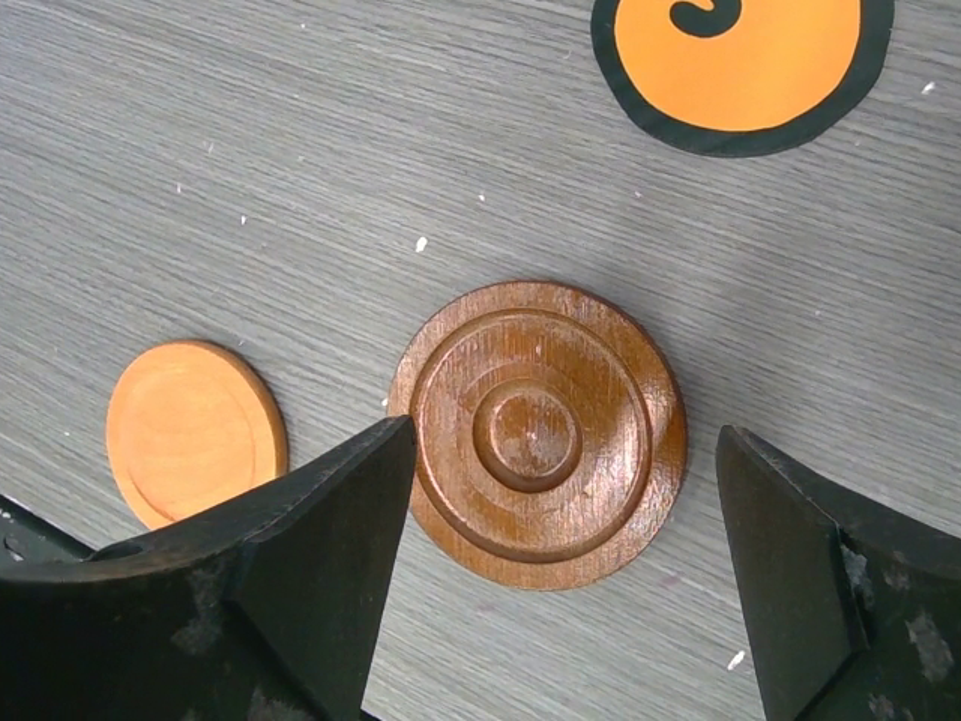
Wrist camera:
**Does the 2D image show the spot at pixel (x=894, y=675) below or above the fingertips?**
In the 2D image, the spot at pixel (x=894, y=675) is below the fingertips.

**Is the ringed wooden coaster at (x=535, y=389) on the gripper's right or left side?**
Going by the photo, left.

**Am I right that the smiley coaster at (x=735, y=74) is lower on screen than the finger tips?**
No.

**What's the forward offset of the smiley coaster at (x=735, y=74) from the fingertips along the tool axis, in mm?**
Around 118 mm to go.

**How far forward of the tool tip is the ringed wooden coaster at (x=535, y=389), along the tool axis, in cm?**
5.4 cm forward.

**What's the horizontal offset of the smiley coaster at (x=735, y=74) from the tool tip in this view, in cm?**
It's 5.4 cm to the right.

